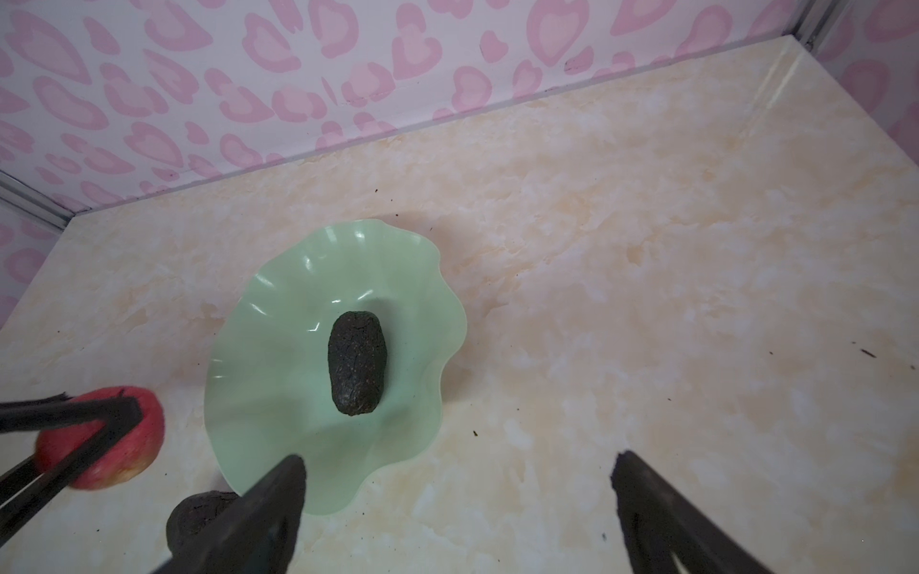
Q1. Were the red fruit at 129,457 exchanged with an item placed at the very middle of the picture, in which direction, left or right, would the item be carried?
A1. Left

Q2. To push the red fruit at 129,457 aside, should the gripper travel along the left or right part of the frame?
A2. Left

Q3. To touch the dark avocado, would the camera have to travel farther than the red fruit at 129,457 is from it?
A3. Yes

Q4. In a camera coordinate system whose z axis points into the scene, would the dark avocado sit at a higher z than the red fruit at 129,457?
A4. Yes

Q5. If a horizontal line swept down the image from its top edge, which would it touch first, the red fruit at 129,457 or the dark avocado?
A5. The dark avocado

